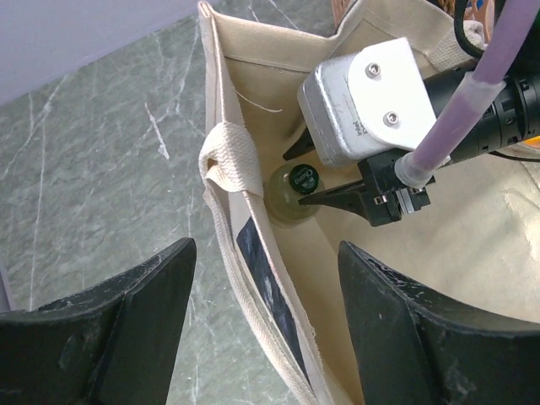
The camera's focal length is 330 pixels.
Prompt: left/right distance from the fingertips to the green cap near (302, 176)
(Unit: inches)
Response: Right: 1 inch

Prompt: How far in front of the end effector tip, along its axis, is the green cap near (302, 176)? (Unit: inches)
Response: 5 inches

